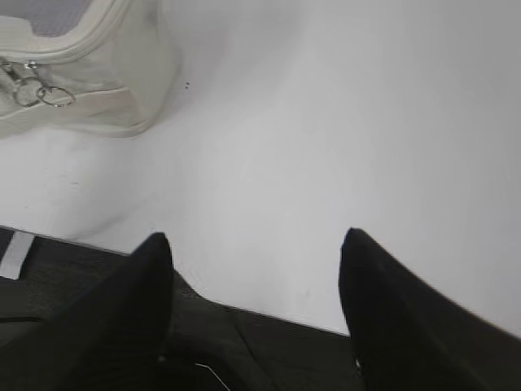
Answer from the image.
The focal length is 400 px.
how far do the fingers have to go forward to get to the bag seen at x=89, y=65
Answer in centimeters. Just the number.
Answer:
24.0
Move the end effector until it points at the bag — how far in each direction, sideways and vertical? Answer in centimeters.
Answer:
13.2 to the left, 2.3 up
